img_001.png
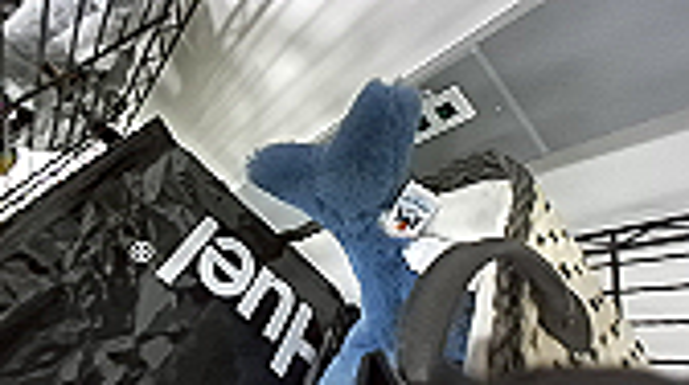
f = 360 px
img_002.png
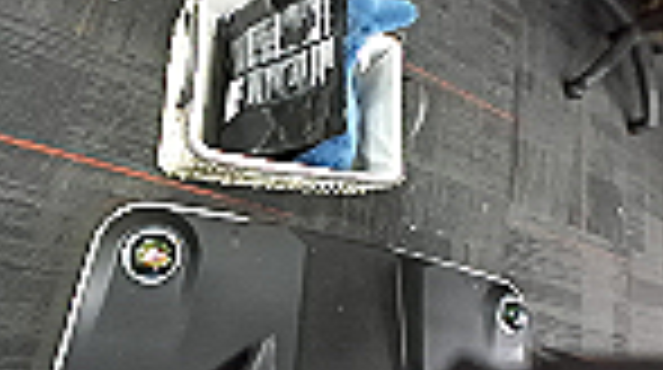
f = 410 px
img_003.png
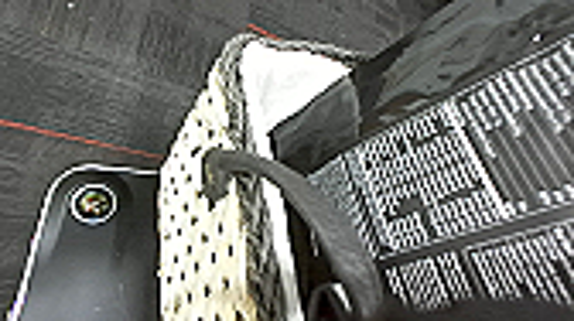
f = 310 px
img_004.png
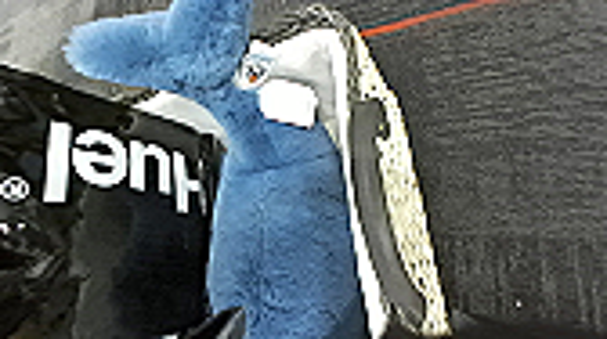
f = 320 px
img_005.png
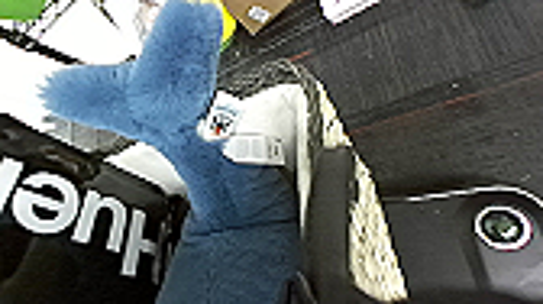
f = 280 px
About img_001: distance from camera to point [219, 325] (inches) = 11.1
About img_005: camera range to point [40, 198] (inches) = 9.1
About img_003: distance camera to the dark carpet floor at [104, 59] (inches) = 26.1
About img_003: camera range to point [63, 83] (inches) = 24.5
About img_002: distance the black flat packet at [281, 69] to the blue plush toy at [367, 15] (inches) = 7.9
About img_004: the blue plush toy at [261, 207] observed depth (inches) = 10.9
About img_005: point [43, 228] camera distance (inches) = 9.0
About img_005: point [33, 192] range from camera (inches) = 9.1
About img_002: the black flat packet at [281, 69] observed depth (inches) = 21.9
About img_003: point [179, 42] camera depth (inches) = 29.7
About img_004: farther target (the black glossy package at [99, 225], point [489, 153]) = point [489, 153]
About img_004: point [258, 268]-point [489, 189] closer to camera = point [258, 268]
